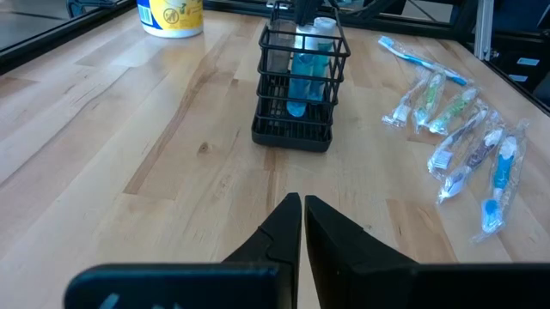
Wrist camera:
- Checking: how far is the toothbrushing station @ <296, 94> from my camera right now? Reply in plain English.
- 29.3 cm from the camera.
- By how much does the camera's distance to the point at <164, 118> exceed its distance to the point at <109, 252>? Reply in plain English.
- Around 12.0 cm deeper.
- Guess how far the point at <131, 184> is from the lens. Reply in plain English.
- Its depth is about 23.5 cm.
